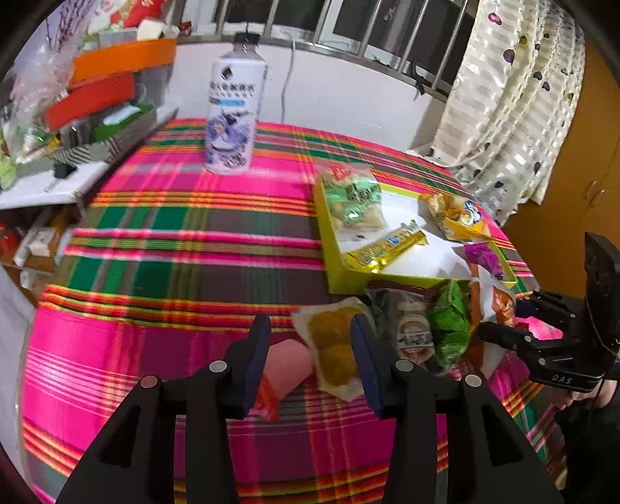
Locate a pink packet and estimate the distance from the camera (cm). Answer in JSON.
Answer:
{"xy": [289, 365], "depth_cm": 12.7}

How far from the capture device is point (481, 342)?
0.16m

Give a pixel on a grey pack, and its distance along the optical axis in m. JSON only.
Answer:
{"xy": [411, 330], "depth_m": 0.160}

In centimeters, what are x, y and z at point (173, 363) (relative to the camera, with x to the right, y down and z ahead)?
(-8.9, 6.8, 12.8)

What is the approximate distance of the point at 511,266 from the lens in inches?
13.16

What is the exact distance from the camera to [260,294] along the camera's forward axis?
0.18m

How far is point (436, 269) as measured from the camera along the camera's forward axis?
252 mm

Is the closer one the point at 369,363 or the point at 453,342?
the point at 369,363

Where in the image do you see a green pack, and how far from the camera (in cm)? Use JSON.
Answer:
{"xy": [450, 322], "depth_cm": 16.4}

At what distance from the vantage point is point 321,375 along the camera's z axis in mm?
141

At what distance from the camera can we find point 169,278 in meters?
0.17

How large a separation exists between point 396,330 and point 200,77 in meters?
0.77

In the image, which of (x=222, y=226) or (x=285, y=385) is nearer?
(x=285, y=385)

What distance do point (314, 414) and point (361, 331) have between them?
0.254 feet

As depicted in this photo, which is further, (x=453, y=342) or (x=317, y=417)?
(x=453, y=342)

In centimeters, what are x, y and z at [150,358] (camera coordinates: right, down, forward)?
(-10.6, 6.6, 12.4)

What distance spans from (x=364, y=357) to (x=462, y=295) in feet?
0.47

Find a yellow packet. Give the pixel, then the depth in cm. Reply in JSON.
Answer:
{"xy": [335, 349], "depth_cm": 14.9}

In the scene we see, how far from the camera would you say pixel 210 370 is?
71 millimetres

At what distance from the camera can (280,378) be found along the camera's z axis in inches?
4.71

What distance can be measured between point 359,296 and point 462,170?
87.6 cm
